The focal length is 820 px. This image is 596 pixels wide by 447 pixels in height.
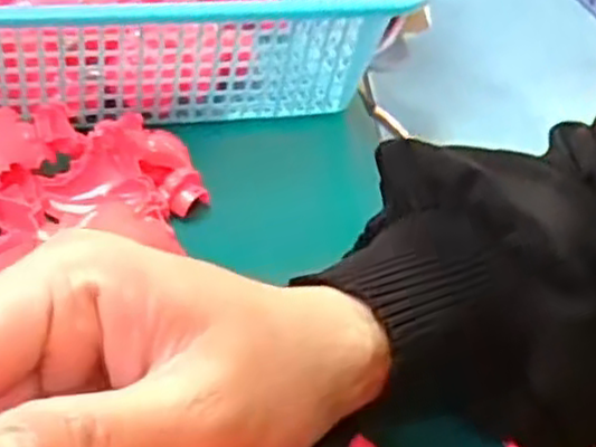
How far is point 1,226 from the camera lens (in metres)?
0.378

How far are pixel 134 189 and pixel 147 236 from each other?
0.151 feet

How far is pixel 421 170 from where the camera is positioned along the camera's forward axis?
32.4 cm

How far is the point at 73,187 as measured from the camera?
40.7 centimetres

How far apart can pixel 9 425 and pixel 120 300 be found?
0.136ft

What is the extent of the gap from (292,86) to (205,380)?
322mm

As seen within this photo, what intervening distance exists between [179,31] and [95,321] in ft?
0.885

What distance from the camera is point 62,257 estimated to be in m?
0.191

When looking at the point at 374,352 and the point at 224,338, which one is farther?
the point at 374,352

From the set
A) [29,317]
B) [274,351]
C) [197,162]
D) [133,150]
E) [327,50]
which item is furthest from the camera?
[197,162]

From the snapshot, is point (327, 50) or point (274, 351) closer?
point (274, 351)

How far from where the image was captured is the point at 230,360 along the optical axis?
19.2 cm

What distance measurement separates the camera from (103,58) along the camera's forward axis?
435mm

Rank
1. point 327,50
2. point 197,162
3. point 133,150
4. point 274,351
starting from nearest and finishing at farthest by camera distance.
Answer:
1. point 274,351
2. point 133,150
3. point 327,50
4. point 197,162

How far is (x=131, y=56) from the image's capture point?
17.24 inches

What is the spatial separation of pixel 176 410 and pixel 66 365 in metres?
0.031

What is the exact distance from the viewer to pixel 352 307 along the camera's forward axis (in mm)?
246

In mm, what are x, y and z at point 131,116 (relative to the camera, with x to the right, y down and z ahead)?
(-96, -62, 467)

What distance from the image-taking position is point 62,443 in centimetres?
16.2

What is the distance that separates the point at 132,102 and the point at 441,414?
0.252 m

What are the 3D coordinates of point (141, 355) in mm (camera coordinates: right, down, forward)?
(-37, 31, 193)

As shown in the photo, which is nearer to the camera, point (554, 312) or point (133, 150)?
point (554, 312)

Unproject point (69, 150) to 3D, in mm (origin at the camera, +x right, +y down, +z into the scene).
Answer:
(-118, -38, 414)
